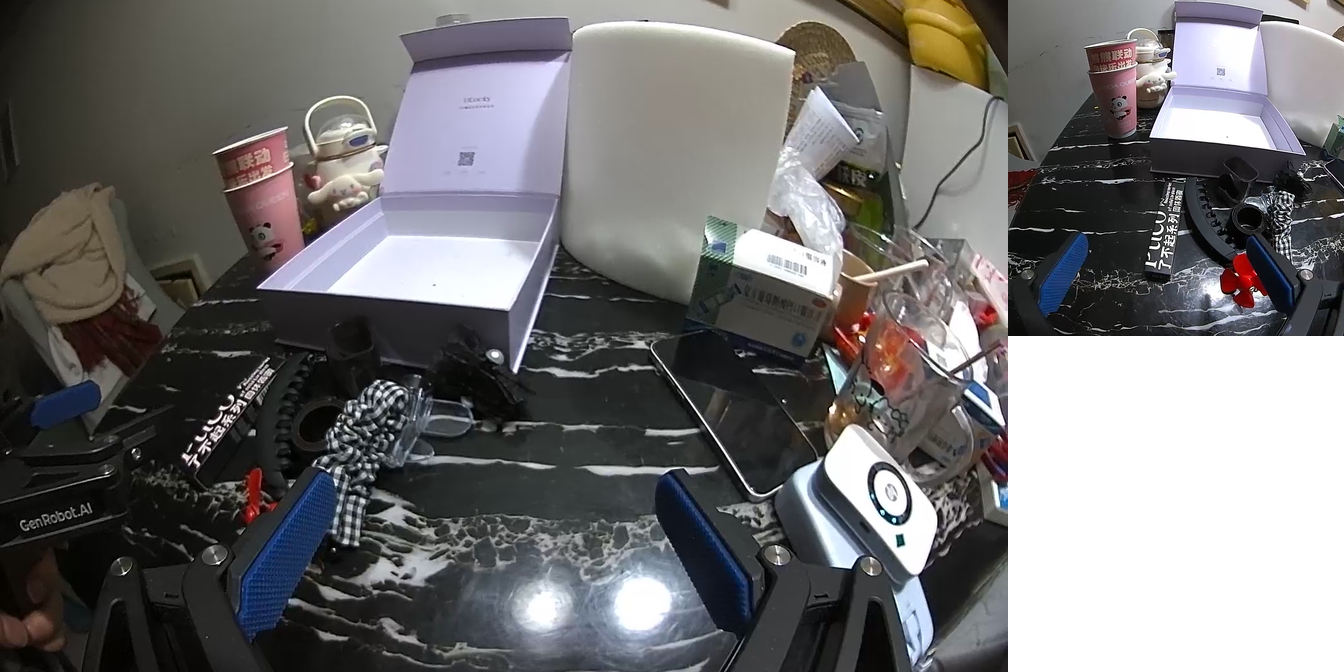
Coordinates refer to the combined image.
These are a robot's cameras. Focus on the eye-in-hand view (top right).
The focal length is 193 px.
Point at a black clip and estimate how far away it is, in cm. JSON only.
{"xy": [1237, 179], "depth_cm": 21.0}
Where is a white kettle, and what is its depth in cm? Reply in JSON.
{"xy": [1151, 69], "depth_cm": 36.3}
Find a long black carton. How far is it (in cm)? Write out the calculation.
Pixel: (1166, 229)
Edges: (1154, 227), (1178, 231)
Size in the image = √((1178 - 1154)² + (231 - 227)²) = 24 px
Physical size ≈ 2.5 cm
Distance = focal length × physical size / size in the image = 193 × 2.5 / 24 = 20.1 cm
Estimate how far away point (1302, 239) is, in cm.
18.9
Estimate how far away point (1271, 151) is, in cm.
22.3
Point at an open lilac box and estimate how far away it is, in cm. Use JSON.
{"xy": [1216, 128], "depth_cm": 36.3}
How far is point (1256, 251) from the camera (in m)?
0.092
